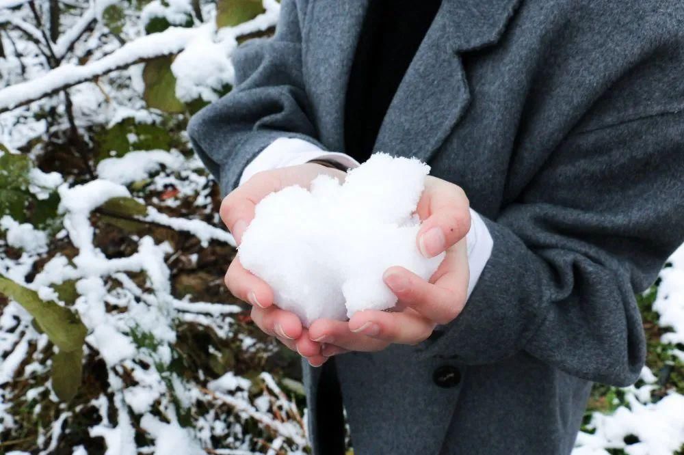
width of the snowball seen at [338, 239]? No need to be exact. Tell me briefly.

Just about 115mm.

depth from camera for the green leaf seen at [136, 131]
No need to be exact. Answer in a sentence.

It's 773mm away.

